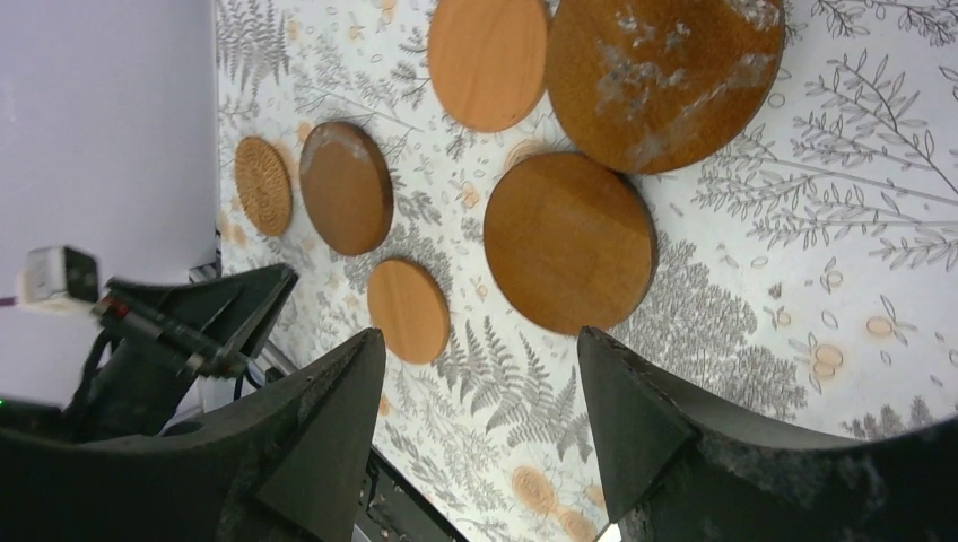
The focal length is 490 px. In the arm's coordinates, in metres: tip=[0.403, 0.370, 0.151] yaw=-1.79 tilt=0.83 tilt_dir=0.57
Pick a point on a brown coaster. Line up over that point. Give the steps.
Brown coaster: at (569, 236)
Where the gripper would land: (646, 242)
Gap right in the picture ≈ -0.044 m
Gap up in the picture ≈ -0.004 m
Picture right, in the arm's axes = (cos(yaw), sin(yaw)) = (cos(-1.79), sin(-1.79)) = (-0.217, -0.976)
Picture up, in the arm's axes = (-sin(yaw), cos(yaw)) = (0.976, -0.217)
Move = gap right * picture right + gap up * picture up = -0.044 * (-0.217, -0.976) + (-0.004) * (0.976, -0.217) = (0.006, 0.044) m
New position = tip + move = (0.403, 0.370) + (0.006, 0.044) = (0.409, 0.414) m
Distance to move = sqrt(0.006^2 + 0.044^2) = 0.044 m
Lined up to begin with (within 0.02 m)? 0.044 >= 0.02, so no
